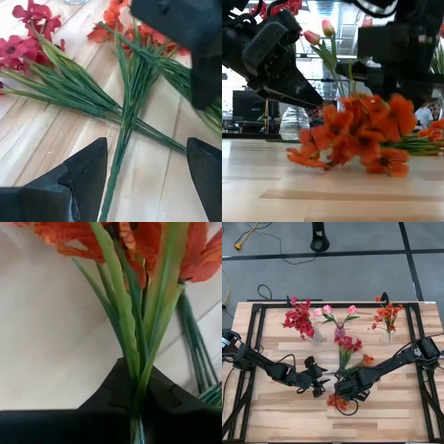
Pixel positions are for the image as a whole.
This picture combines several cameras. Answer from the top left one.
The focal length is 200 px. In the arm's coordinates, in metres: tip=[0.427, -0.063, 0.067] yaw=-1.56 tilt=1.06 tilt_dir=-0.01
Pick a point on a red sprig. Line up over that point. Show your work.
Red sprig: pixel (10, 52)
Going straight down, the gripper lands at: (138, 193)
Offset right in the picture ≈ -0.137 m
Offset up in the picture ≈ 0.131 m
Picture right, in the arm's axes = (cos(yaw), sin(yaw)) = (cos(-1.56), sin(-1.56)) = (0.011, -1.000)
Picture up, in the arm's axes = (-sin(yaw), cos(yaw)) = (1.000, 0.011)
Move = offset right × picture right + offset up × picture up = -0.137 × (0.011, -1.000) + 0.131 × (1.000, 0.011) = (0.129, 0.138) m
New position = tip + move = (0.427, -0.063) + (0.129, 0.138) = (0.556, 0.075) m
Length of the move = √(0.129² + 0.138²) = 0.189 m
Lined up before moving (within 0.02 m)? 0.189 ≥ 0.02, so no
